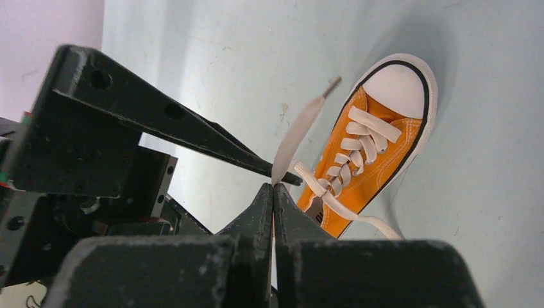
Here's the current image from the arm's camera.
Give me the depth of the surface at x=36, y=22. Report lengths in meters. around 0.542 m
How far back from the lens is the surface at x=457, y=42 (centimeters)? around 25.5 cm
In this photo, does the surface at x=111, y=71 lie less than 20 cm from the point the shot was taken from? yes
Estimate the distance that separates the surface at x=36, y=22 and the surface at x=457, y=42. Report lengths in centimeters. around 72.0 cm
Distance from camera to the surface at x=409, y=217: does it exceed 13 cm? yes
